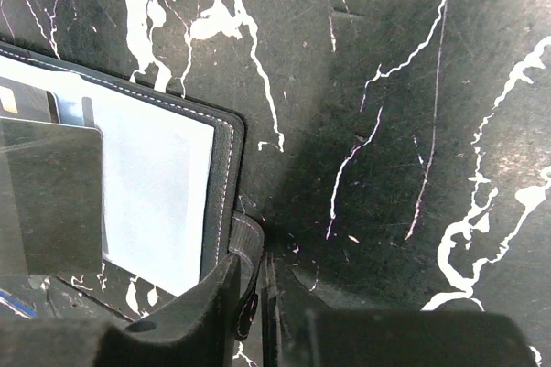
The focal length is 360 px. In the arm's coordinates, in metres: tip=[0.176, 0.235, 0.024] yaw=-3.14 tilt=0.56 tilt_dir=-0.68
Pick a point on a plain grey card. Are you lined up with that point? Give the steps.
Plain grey card: at (37, 168)
Where the gripper would land: (255, 252)
Offset right in the picture ≈ -0.109 m
Offset up in the picture ≈ 0.023 m
Picture right, in the arm's axes = (cos(yaw), sin(yaw)) = (cos(-3.14), sin(-3.14)) = (-1.000, -0.002)
Picture up, in the arm's axes = (-sin(yaw), cos(yaw)) = (0.002, -1.000)
Move = offset right × picture right + offset up × picture up = -0.109 × (-1.000, -0.002) + 0.023 × (0.002, -1.000) = (0.109, -0.023) m
Goal = tip + move = (0.176, 0.235) + (0.109, -0.023) = (0.285, 0.212) m
Length of the move = √(0.109² + (-0.023)²) = 0.111 m
Lined up (within 0.02 m)? 0.111 ≥ 0.02, so no
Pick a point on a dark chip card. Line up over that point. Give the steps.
Dark chip card: at (1, 96)
Where the gripper would land: (255, 252)
Offset right in the picture ≈ -0.130 m
Offset up in the picture ≈ 0.052 m
Picture right, in the arm's axes = (cos(yaw), sin(yaw)) = (cos(-3.14), sin(-3.14)) = (-1.000, -0.002)
Picture up, in the arm's axes = (-sin(yaw), cos(yaw)) = (0.002, -1.000)
Move = offset right × picture right + offset up × picture up = -0.130 × (-1.000, -0.002) + 0.052 × (0.002, -1.000) = (0.130, -0.052) m
Goal = tip + move = (0.176, 0.235) + (0.130, -0.052) = (0.306, 0.183) m
Length of the move = √(0.130² + (-0.052)²) = 0.140 m
Already lined up (within 0.02 m)? 0.140 ≥ 0.02, so no
